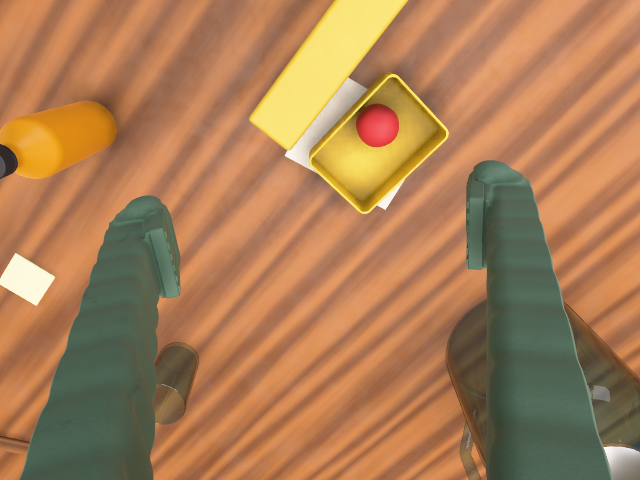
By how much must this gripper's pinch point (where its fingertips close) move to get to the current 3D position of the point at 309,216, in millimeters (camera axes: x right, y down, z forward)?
(-13, -20, 394)

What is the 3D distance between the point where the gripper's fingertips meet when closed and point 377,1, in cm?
21.1

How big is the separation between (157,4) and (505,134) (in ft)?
1.439

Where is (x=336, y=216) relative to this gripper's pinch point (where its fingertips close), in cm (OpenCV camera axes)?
(2.3, -2.0, 39.4)

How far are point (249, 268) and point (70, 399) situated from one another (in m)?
0.558

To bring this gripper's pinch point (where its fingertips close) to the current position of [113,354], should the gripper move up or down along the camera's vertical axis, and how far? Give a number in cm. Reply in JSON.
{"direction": "down", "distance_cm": 3.9}

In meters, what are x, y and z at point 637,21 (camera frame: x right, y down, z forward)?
(0.362, -0.249, 0.537)

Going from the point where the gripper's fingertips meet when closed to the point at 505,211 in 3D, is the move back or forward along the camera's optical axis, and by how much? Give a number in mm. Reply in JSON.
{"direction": "back", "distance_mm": 59}

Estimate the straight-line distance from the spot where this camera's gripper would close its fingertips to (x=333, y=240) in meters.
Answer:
0.409

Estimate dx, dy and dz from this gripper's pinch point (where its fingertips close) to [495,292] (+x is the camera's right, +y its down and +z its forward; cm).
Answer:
(4.7, 2.5, -10.8)

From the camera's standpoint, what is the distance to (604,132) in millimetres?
585

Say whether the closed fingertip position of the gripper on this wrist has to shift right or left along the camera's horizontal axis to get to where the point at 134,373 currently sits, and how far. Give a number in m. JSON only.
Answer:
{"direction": "left", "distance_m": 0.044}

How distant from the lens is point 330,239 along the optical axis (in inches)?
25.23

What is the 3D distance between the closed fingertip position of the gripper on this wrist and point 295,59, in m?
0.190

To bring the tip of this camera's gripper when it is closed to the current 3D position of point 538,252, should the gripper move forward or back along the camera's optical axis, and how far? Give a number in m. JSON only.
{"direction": "back", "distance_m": 0.093}

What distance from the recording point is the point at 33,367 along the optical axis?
0.723 metres

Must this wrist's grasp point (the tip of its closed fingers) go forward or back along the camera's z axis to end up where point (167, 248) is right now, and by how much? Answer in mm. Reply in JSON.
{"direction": "back", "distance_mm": 36}

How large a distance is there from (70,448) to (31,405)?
0.814 meters

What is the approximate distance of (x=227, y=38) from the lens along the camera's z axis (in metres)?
0.543

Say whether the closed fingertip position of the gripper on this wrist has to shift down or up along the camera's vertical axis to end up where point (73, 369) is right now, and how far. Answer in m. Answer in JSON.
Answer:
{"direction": "down", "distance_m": 0.042}
